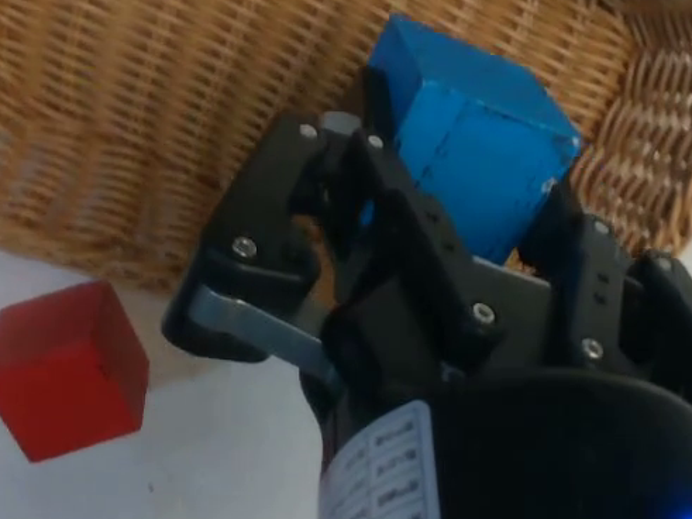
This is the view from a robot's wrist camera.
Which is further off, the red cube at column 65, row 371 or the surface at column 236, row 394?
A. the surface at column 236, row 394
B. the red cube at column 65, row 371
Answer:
A
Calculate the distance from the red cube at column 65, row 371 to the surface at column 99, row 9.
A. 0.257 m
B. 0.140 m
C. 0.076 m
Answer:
B
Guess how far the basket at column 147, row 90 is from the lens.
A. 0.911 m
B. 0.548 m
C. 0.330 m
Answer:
C
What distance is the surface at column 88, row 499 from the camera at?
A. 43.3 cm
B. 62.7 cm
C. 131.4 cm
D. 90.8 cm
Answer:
A
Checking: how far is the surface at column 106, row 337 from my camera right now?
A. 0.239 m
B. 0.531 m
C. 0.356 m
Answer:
C
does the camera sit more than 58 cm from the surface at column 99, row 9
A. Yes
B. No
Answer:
B
